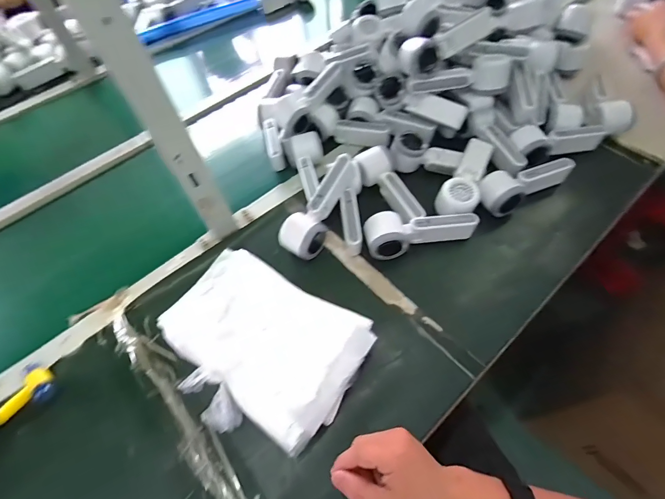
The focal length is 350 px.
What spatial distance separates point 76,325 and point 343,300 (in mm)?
402

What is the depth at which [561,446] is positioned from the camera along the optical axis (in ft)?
3.122

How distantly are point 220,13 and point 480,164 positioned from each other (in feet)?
3.075

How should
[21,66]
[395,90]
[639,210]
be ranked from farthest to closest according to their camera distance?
[639,210] > [21,66] > [395,90]

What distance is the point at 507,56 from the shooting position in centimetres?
58.8

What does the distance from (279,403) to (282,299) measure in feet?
0.419

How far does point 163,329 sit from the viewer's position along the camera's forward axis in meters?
0.439

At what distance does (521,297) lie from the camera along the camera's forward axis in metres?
0.522

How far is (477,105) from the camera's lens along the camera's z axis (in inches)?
24.34

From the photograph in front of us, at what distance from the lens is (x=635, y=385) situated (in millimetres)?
638

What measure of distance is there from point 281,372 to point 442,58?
549mm

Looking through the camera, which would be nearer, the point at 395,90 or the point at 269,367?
the point at 269,367

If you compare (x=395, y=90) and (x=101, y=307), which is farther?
(x=395, y=90)

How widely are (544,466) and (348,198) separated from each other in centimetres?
100.1

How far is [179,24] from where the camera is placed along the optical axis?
100.3 cm

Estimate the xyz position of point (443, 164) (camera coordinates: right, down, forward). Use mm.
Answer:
(191, -147, 605)

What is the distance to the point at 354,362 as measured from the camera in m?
0.422

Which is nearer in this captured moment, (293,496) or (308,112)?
(293,496)

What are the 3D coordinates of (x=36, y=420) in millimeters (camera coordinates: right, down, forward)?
(-382, 220, 451)

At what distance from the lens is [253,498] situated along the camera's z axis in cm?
39.1

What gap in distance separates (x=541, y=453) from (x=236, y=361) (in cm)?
102.8

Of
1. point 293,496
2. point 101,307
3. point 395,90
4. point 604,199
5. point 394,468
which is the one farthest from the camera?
point 604,199

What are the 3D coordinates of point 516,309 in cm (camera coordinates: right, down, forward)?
(27.5, 9.0, 52.2)
